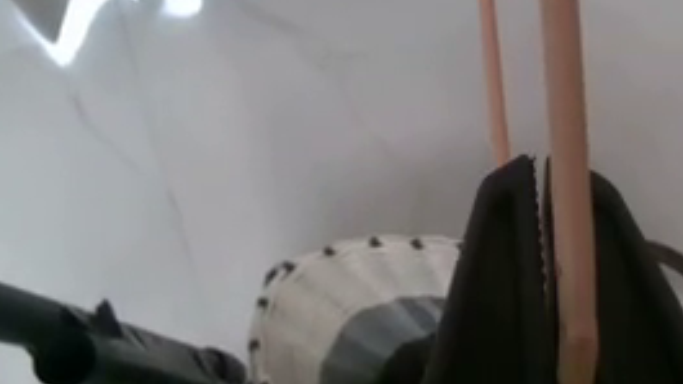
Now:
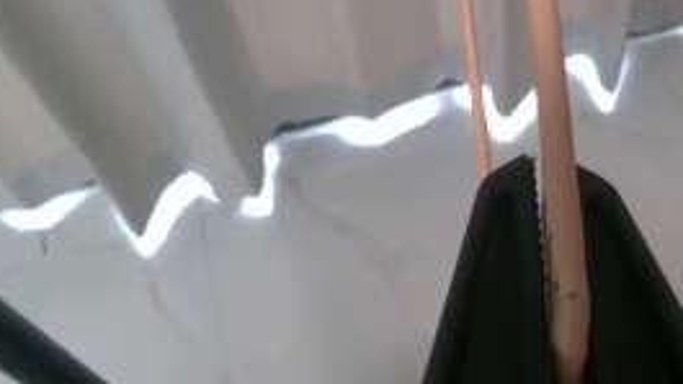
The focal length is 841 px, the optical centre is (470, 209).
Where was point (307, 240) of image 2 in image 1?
[243, 42]
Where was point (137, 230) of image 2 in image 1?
[49, 36]
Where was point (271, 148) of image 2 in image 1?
out of view
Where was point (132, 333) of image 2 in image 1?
[61, 151]
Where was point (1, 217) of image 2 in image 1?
out of view
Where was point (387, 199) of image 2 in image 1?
out of view
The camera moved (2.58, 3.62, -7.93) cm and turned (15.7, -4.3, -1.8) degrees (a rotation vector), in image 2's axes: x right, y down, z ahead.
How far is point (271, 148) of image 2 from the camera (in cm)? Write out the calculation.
In image 1: out of view, so can't triangulate
Depth ≈ 132.5 cm
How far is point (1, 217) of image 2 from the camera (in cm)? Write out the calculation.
In image 1: out of view, so can't triangulate
Depth ≈ 126.3 cm
